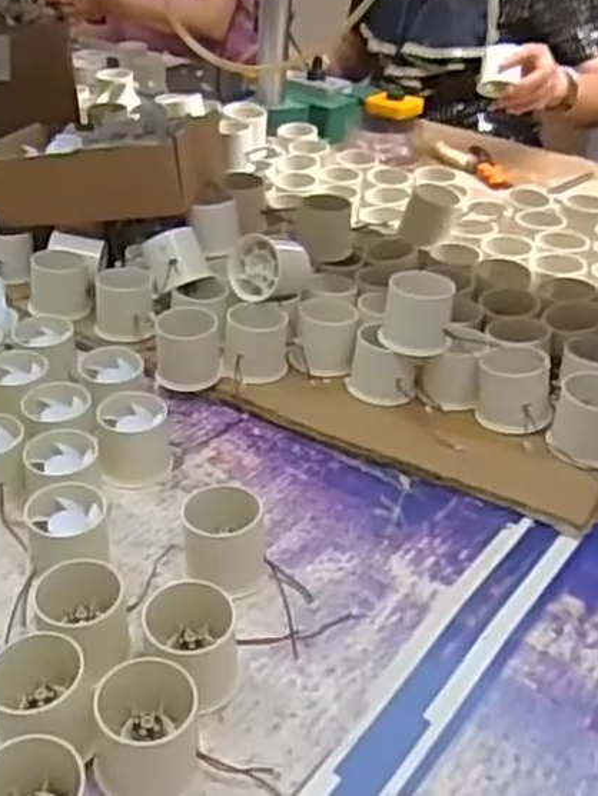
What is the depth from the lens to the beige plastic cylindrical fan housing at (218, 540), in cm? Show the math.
Edges: (232, 484), (232, 597)
Physical size across the view ≈ 7.0 cm
Apparent size = 597 − 484 = 113 px
Focal length ≈ 880 px
Distance from the camera = focal length × physical size ÷ apparent size = 880 × 7.0 ÷ 113 = 54.5 cm
